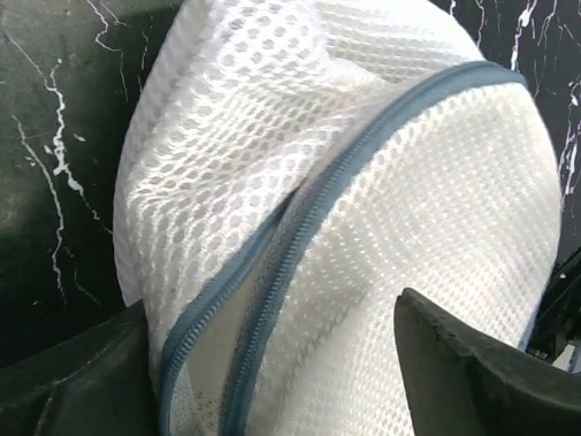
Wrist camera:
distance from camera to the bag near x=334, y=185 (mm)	114
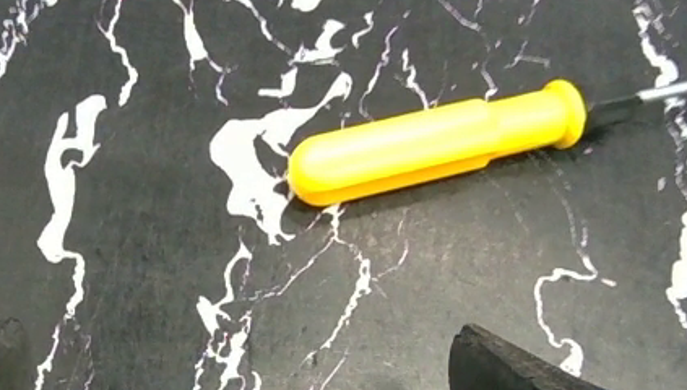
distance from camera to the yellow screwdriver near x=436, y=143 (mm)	193
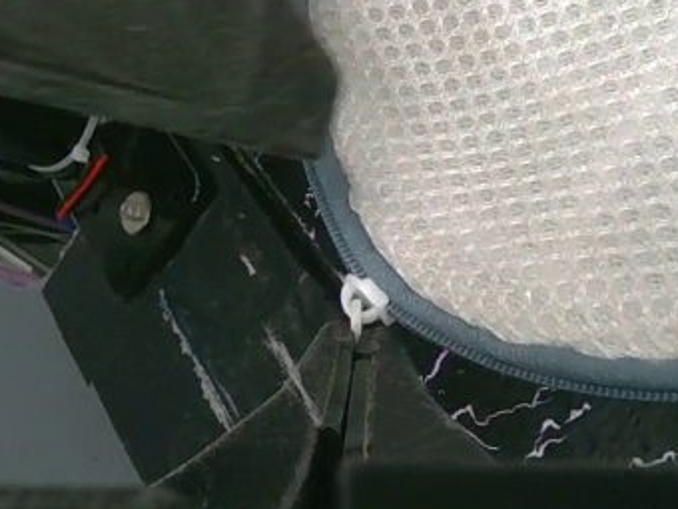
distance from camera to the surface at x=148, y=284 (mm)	388
